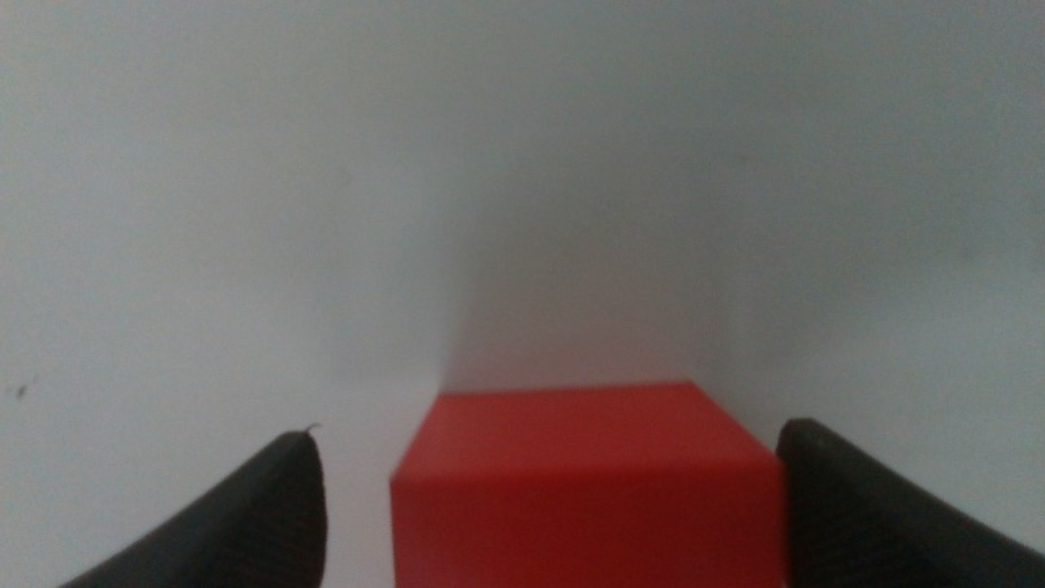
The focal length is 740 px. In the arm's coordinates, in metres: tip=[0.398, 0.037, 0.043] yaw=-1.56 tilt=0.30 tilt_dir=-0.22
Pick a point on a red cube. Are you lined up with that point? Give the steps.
Red cube: at (580, 481)
Going straight down, the gripper lands at: (546, 487)
Offset right in the image ≈ 0.003 m
Offset up in the image ≈ 0.006 m
Image right, in the arm's axes = (cos(yaw), sin(yaw)) = (cos(-1.56), sin(-1.56)) = (0.011, -1.000)
Image up, in the arm's axes = (-sin(yaw), cos(yaw)) = (1.000, 0.011)
Move = offset right * image right + offset up * image up = 0.003 * (0.011, -1.000) + 0.006 * (1.000, 0.011) = (0.006, -0.003) m
Target = tip + move = (0.398, 0.037) + (0.006, -0.003) = (0.404, 0.034) m
Distance to move = sqrt(0.006^2 + (-0.003)^2) = 0.007 m
Lined up (within 0.02 m)? 0.007 < 0.02, so yes
